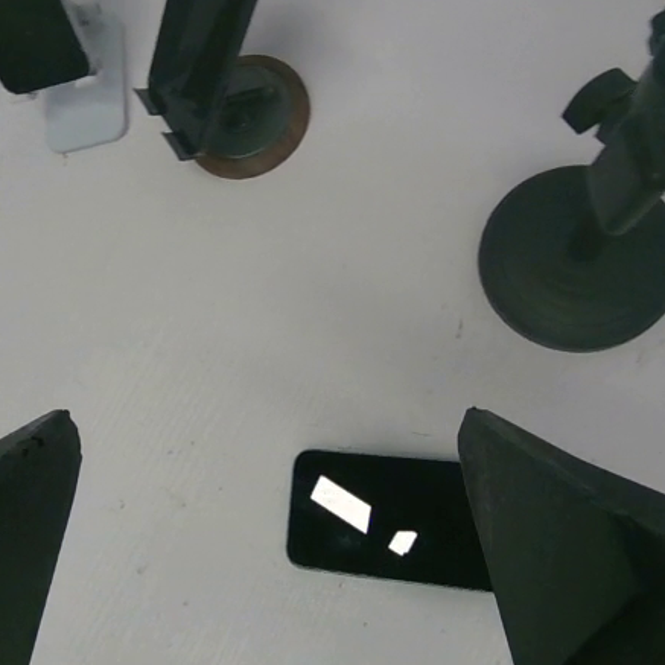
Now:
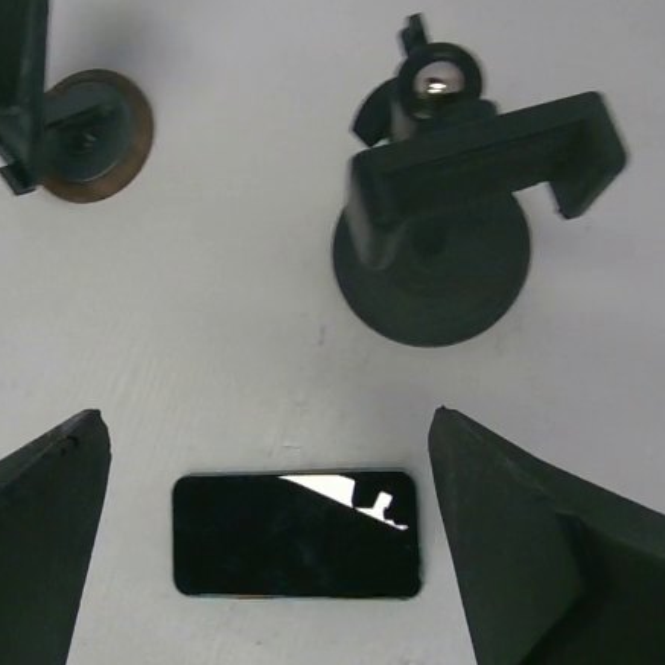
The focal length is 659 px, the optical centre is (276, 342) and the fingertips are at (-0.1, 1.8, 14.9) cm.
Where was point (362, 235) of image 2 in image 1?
[609, 198]
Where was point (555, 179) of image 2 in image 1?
out of view
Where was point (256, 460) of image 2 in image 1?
[381, 443]
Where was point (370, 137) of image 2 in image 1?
[582, 124]
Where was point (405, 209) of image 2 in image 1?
out of view
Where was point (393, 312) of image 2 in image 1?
[538, 313]
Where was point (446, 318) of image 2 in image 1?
[591, 324]
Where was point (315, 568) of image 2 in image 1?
[432, 554]
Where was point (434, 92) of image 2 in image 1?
out of view
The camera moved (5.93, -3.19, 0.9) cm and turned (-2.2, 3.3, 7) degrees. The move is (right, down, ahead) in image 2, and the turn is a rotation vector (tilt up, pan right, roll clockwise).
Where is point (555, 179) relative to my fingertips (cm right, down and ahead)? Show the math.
Match in image 1: out of view, so can't triangulate
Estimated depth ≈ 19.7 cm
Right of the camera = (x - centre x) * depth / focal length = (555 - 276) * 19.7 / 659 = 8.3 cm
Down from the camera = (y - centre y) * depth / focal length = (179 - 342) * 19.7 / 659 = -4.9 cm
Offset = (right, down, depth) - fingertips = (8.3, -4.9, 19.7) - (-0.1, 1.8, 14.9) = (8.4, -6.7, 4.8) cm
Between the fingers? no
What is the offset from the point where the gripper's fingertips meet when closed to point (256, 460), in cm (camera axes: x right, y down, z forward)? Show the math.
Match in image 1: (381, 443)
Lens distortion: small
Corrected for the turn = (381, 443) rotated by (2.2, -3.3, -7) degrees = (352, 406)
Parallax in x = 352 - 256 = 96 px
Pixels from centre = 352 - 276 = 76 px
Depth = (focal length * move right - pixels from centre * move ahead) / parallax = (659 * 5.93 - 76 * 0.9) / 96 = (3907.87 - 68.4) / 96 = 3839.47 / 96 = 40.0 cm
Right of the camera = (x - centre x) * depth / focal length = (256 - 276) * 40.0 / 659 = -1.2 cm
Down from the camera = (y - centre y) * depth / focal length = (460 - 342) * 40.0 / 659 = 7.2 cm
Offset = (right, down, depth) - fingertips = (-1.2, 7.2, 40.0) - (-0.1, 1.8, 14.9) = (-1.1, 5.4, 25.1) cm
Between the fingers? no
